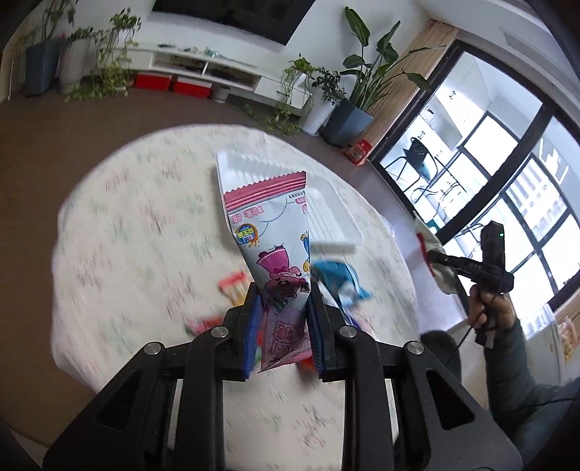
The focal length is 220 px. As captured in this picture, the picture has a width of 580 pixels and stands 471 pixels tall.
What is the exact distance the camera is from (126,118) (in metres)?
1.086

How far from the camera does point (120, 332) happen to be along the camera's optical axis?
0.539ft

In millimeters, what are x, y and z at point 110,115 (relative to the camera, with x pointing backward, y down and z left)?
(-1030, -800, 1177)

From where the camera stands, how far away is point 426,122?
8.190 ft

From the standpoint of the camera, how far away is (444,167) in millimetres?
2906

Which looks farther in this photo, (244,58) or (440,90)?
(440,90)

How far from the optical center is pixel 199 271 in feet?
0.843

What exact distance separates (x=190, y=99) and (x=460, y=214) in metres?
2.818

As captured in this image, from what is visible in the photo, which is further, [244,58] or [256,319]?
[244,58]

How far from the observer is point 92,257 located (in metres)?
0.190

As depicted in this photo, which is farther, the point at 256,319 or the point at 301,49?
the point at 301,49

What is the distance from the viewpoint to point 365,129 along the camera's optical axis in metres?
2.383

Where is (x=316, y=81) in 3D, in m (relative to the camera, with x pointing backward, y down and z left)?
(-1.877, -1.528, -0.338)

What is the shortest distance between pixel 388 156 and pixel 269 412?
3.152 meters

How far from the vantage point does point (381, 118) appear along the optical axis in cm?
226.7

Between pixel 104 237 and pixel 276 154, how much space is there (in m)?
0.437

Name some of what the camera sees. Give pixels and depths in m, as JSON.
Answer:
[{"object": "pink packet", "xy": [270, 235], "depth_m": 0.100}]

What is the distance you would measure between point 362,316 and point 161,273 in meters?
0.305
